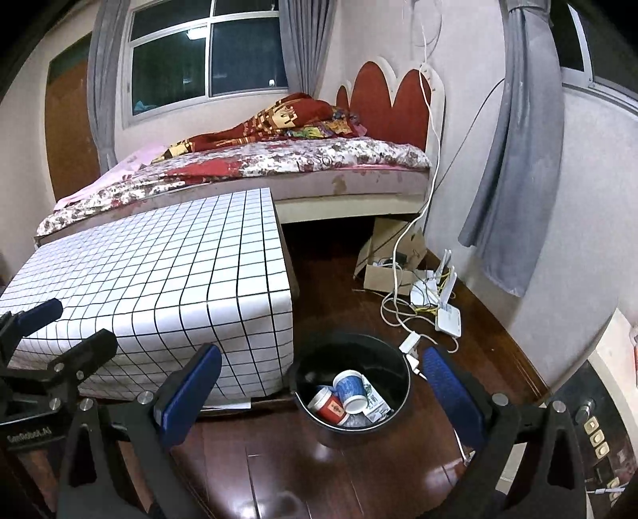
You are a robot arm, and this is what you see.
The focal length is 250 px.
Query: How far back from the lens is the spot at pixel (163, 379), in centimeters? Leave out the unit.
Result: 38.3
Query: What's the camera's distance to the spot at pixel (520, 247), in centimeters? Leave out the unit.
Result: 47.7
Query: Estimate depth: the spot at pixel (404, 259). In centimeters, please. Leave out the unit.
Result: 112.2
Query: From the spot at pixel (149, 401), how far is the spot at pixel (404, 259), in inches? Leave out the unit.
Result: 45.7
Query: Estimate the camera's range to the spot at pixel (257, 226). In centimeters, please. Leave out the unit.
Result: 51.1
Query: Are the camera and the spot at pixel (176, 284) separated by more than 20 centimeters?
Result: Yes.
